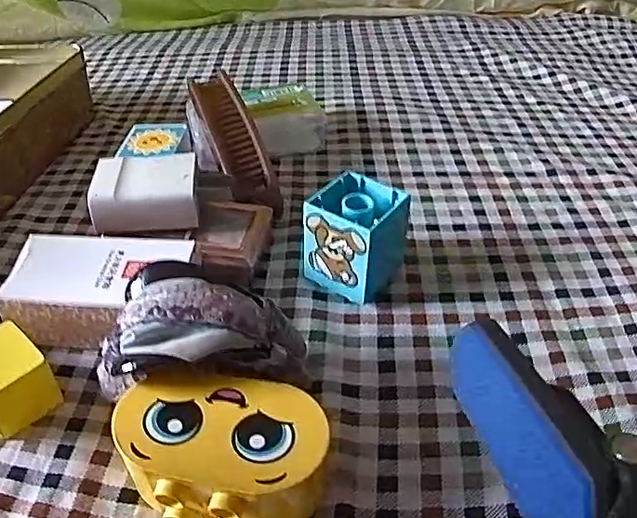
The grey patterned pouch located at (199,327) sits 163mm from the camera.
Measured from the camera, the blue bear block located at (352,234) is 213mm away.
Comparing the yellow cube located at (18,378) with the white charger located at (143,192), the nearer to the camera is the yellow cube.
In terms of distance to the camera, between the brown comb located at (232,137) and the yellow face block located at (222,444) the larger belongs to the brown comb.
